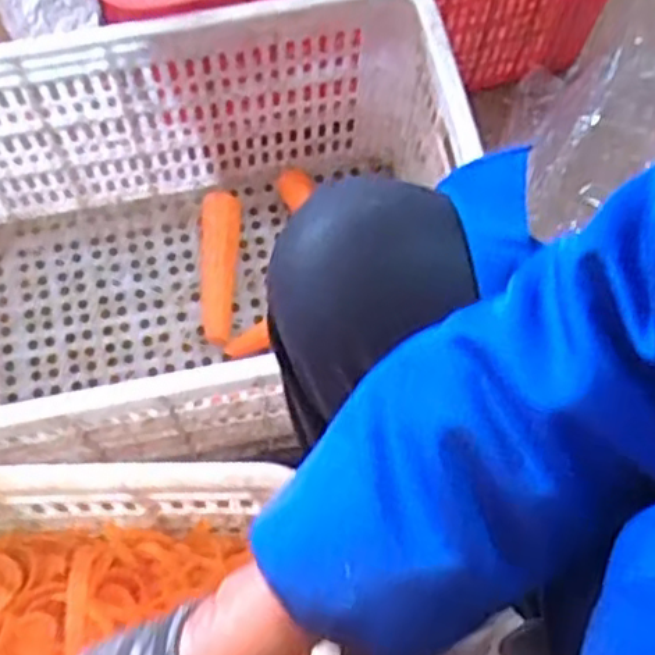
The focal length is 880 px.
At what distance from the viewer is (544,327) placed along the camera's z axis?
0.370 meters

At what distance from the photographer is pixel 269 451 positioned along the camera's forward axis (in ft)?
3.071

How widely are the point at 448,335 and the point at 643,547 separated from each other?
0.125 metres

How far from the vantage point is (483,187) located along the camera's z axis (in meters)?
0.495

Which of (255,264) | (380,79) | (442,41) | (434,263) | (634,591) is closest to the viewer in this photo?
(634,591)

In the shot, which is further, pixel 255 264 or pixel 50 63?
pixel 255 264

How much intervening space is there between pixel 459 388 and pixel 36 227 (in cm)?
80.3

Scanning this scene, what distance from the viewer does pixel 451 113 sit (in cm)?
80.1

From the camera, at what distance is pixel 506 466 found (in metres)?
0.372

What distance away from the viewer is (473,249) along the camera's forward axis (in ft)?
1.570

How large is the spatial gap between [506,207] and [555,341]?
13.2cm

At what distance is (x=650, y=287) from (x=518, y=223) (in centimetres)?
14.2

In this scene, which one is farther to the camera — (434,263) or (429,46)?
(429,46)

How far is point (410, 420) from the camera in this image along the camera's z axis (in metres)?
0.391

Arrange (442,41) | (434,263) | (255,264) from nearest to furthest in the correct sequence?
(434,263)
(442,41)
(255,264)

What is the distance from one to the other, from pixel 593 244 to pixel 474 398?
0.080 m

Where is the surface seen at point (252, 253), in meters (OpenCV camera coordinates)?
(-0.090, -0.087, 1.056)

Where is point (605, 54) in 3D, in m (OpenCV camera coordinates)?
(0.337, -0.330, 1.105)

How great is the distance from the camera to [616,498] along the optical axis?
368 millimetres

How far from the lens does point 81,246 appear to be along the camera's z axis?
1.052 meters

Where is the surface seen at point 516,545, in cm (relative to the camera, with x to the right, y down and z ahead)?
(8.1, 9.4, 37.7)

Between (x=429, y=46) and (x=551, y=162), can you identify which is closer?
(x=429, y=46)

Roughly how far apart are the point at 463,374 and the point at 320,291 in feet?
0.422
